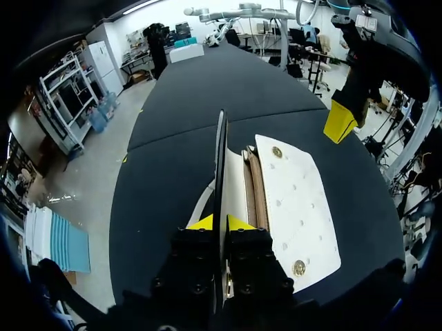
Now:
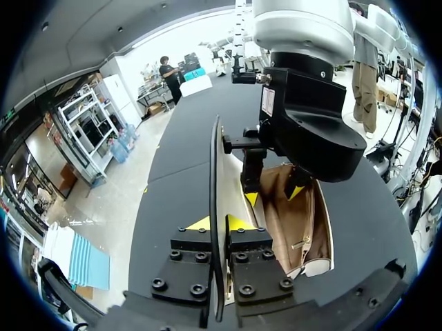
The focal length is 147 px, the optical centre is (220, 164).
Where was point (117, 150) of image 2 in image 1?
[96, 119]
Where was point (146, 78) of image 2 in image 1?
[133, 46]
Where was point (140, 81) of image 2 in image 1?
[126, 48]
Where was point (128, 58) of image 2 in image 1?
[117, 25]
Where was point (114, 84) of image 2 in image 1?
[99, 51]
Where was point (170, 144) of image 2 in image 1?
[155, 108]
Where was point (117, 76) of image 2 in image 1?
[103, 42]
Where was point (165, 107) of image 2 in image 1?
[148, 75]
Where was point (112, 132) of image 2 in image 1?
[92, 100]
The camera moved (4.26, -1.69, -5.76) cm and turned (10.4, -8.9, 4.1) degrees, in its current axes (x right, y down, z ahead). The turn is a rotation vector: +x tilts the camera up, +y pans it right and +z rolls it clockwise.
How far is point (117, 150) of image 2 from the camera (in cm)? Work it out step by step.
In image 1: (96, 119)
Lens distortion: too large to triangulate
Depth ≈ 257.3 cm
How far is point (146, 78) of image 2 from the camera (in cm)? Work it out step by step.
In image 1: (133, 46)
Lens distortion: too large to triangulate
Depth ≈ 399.5 cm
